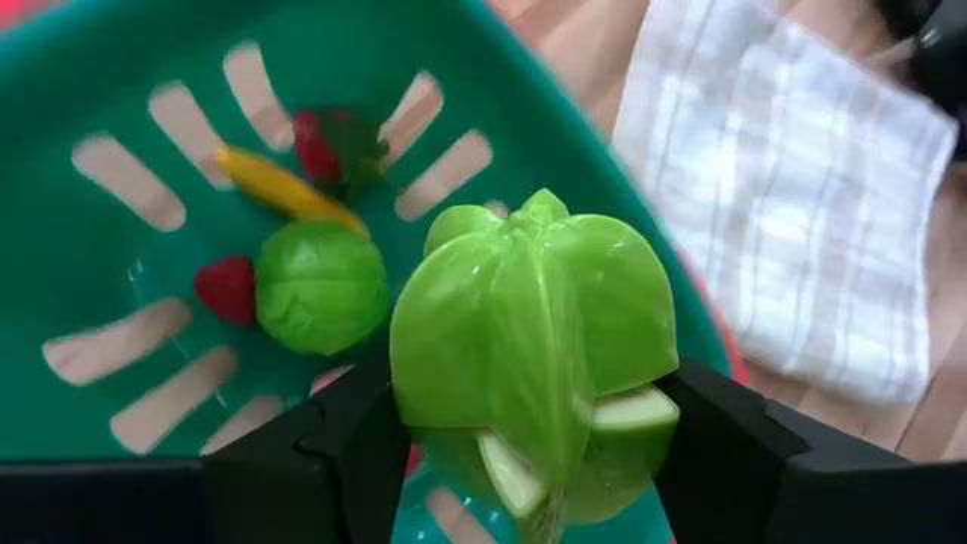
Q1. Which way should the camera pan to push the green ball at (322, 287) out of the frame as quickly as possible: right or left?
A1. right

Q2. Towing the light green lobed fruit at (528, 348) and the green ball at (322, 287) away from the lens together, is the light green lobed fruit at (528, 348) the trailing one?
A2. yes

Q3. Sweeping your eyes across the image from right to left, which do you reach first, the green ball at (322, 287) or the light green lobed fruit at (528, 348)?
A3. the light green lobed fruit

